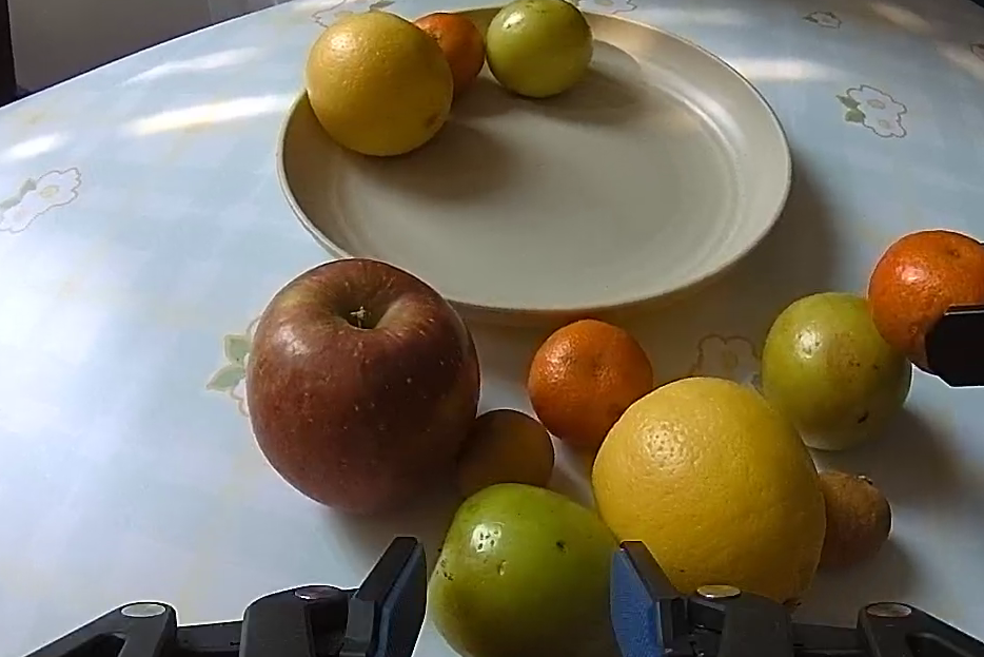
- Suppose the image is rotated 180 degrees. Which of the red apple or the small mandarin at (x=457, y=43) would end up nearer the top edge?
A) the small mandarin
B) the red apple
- B) the red apple
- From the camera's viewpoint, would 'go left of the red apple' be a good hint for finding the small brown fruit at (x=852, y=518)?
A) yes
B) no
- B) no
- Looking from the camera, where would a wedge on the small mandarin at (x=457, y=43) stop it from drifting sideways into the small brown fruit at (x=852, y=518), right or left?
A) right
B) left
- A) right
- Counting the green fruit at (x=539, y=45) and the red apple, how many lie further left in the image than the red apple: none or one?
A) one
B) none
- B) none
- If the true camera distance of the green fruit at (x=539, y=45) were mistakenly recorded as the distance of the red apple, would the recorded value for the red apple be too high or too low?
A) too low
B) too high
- B) too high
